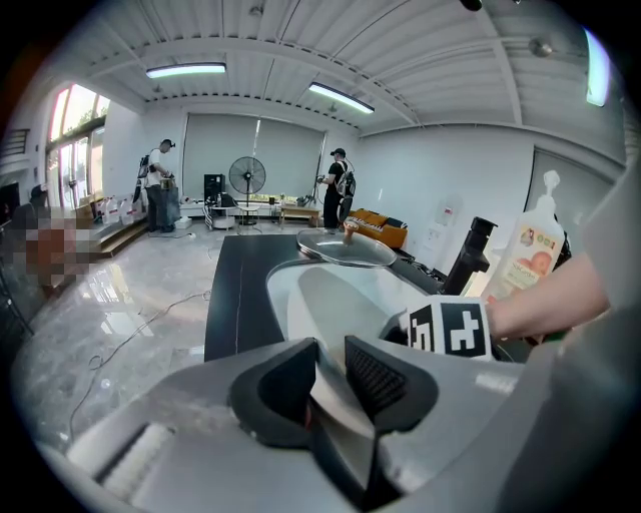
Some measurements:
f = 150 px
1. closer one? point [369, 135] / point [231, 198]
Point [231, 198]
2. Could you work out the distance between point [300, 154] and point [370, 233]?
2.55 m
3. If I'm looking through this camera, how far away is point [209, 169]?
2.60 m
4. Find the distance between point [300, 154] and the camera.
3.20 m
